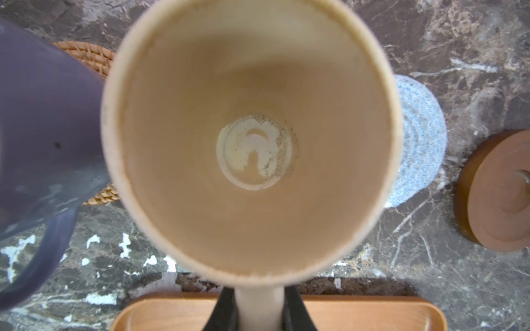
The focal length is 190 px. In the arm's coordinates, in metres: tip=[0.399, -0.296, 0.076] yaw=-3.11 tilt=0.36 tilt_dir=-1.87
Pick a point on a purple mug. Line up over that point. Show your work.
Purple mug: at (43, 129)
Where the gripper would land: (247, 218)
Error right in the image ~ -0.074 m
Error up in the image ~ 0.066 m
Image right, in the arm's axes = (cos(yaw), sin(yaw)) = (cos(-3.11), sin(-3.11)) = (-1.000, -0.032)
Image up, in the arm's axes = (-sin(yaw), cos(yaw)) = (0.032, -1.000)
Move = error right * image right + error up * image up = -0.074 * (-1.000, -0.032) + 0.066 * (0.032, -1.000) = (0.076, -0.064) m
New position = tip + move = (0.399, -0.296) + (0.076, -0.064) = (0.475, -0.360) m
Distance to move = sqrt(0.076**2 + (-0.064)**2) = 0.099 m
Lined up before moving (within 0.02 m)? 0.099 >= 0.02, so no
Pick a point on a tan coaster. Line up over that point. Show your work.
Tan coaster: at (85, 55)
Where the gripper would land: (247, 218)
Error right in the image ~ -0.107 m
Error up in the image ~ 0.115 m
Image right, in the arm's axes = (cos(yaw), sin(yaw)) = (cos(-3.11), sin(-3.11)) = (-1.000, -0.032)
Image up, in the arm's axes = (-sin(yaw), cos(yaw)) = (0.032, -1.000)
Move = error right * image right + error up * image up = -0.107 * (-1.000, -0.032) + 0.115 * (0.032, -1.000) = (0.111, -0.112) m
New position = tip + move = (0.399, -0.296) + (0.111, -0.112) = (0.510, -0.408) m
Distance to move = sqrt(0.111**2 + (-0.112)**2) = 0.158 m
Lined up before moving (within 0.02 m)? 0.158 >= 0.02, so no
